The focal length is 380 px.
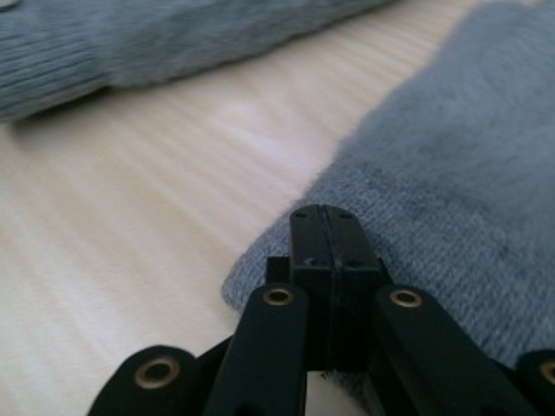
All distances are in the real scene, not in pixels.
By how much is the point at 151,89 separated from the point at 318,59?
78mm

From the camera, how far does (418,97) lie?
0.500 ft

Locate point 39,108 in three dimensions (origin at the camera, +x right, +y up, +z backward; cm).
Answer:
(-9.8, 4.1, -15.4)

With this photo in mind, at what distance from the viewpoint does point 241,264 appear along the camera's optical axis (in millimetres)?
111

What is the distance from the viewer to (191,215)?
0.481 feet

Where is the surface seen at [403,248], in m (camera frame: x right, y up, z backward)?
(0.036, -0.012, -0.108)

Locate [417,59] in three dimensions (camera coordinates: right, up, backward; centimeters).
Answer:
(6.3, 6.6, -16.7)

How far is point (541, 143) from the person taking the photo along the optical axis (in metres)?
0.126

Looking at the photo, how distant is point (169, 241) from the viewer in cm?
14.3

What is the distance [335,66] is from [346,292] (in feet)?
0.409

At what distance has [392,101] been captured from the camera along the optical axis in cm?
15.5

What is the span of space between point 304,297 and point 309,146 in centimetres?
9.4

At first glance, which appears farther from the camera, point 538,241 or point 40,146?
point 40,146

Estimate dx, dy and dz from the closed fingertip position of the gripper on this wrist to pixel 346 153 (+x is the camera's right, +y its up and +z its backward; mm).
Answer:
(15, 27, -29)

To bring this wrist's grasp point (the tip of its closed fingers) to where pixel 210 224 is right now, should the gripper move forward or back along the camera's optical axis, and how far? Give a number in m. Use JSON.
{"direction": "forward", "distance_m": 0.032}

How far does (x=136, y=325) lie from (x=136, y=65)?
0.103 meters

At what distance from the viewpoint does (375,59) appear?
17.0 cm

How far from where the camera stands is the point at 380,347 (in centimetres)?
7.0

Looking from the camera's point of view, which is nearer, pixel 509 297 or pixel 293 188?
pixel 509 297

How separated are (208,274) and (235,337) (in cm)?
7.8

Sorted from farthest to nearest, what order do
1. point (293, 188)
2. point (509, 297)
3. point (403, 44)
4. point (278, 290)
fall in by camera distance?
point (403, 44) → point (293, 188) → point (509, 297) → point (278, 290)

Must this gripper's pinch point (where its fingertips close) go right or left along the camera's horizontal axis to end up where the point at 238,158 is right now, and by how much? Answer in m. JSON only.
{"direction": "left", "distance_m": 0.026}

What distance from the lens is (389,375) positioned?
0.066 meters

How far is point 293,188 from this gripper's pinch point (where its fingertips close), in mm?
38

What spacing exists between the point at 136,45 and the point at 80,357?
118 mm

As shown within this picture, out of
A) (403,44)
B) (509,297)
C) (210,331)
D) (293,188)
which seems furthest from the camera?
(403,44)

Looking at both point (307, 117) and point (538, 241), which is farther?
point (307, 117)
